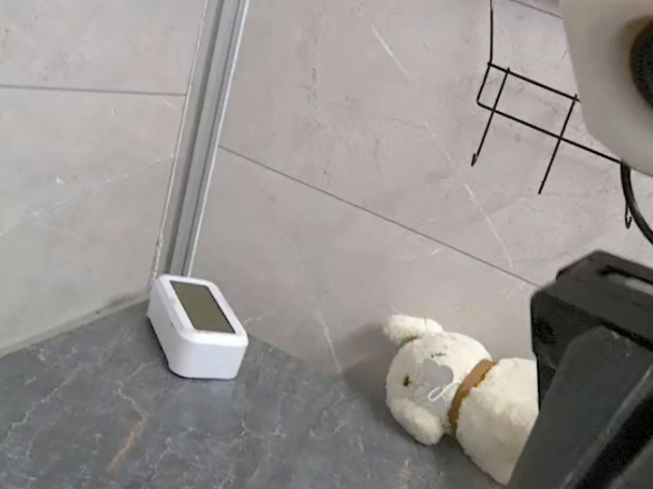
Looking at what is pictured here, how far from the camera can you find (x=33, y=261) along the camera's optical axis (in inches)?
25.21

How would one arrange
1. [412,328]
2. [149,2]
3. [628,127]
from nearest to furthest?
1. [628,127]
2. [149,2]
3. [412,328]

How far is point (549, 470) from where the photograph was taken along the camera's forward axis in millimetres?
111

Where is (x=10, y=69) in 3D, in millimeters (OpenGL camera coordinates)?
(-252, 129, -557)

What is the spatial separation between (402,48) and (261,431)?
411 millimetres

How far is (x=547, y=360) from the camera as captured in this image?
0.146m

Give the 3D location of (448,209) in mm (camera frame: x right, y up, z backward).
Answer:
(143, 36, -716)

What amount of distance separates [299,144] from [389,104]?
0.389ft

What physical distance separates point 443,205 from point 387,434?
249 millimetres

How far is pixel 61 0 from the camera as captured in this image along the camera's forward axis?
0.578m

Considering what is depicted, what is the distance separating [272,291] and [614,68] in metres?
0.730

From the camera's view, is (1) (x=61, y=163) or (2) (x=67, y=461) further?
(1) (x=61, y=163)

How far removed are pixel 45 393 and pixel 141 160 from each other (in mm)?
271

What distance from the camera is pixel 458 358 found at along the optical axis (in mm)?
661

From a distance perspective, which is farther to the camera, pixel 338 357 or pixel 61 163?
pixel 338 357

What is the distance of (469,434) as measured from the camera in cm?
63.7

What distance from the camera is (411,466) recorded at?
0.619 m

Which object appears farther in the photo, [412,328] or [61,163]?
[412,328]

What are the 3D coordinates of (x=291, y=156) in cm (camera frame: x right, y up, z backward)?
(-3.8, 9.6, -78.0)

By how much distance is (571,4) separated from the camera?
0.103 meters

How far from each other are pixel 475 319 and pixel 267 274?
0.891ft

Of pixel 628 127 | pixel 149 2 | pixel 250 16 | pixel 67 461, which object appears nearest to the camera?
pixel 628 127

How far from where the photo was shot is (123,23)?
25.65 inches
